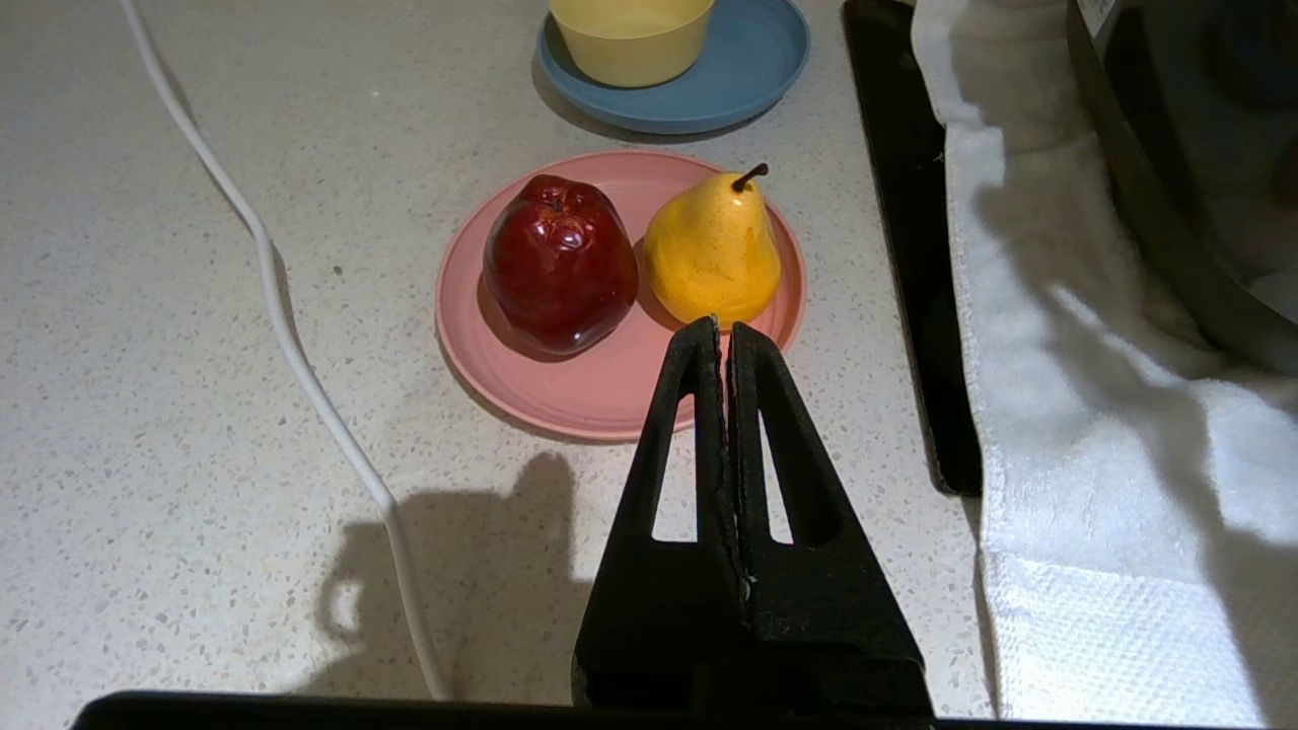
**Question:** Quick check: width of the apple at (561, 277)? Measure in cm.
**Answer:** Something like 7.1 cm.

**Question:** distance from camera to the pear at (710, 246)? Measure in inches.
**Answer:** Estimated at 12.5 in.

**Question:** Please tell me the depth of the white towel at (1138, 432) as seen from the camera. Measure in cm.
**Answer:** 32.9 cm, roughly.

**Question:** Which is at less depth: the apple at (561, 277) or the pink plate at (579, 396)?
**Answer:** The apple, by the look of it.

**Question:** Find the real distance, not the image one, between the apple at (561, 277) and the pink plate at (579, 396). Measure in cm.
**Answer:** Around 7.4 cm.

